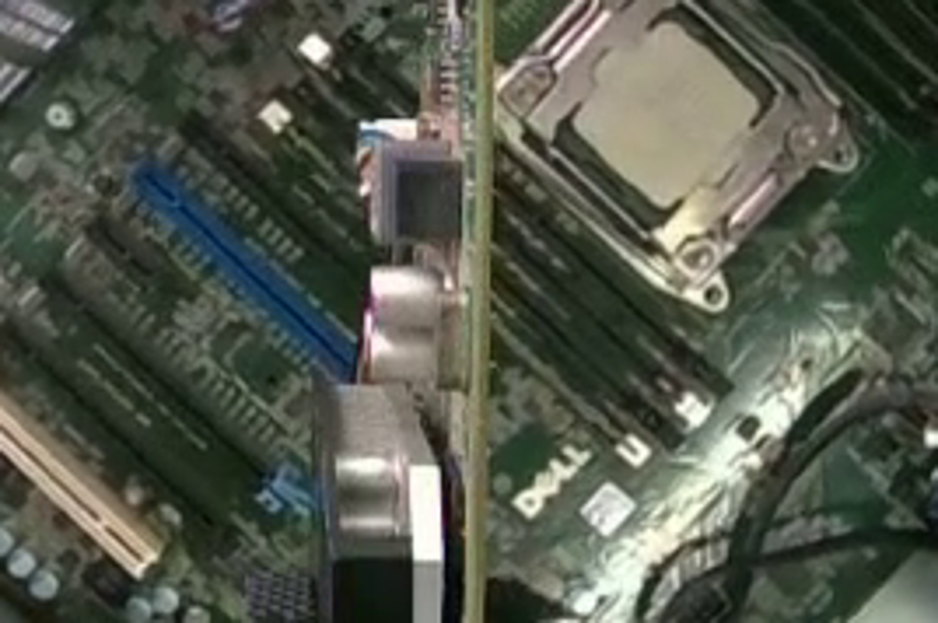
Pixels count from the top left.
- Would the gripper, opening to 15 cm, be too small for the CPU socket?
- No
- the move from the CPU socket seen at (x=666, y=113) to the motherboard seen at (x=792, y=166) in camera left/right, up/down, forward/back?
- Right 3.7 cm, down 1.5 cm, forward 0.2 cm
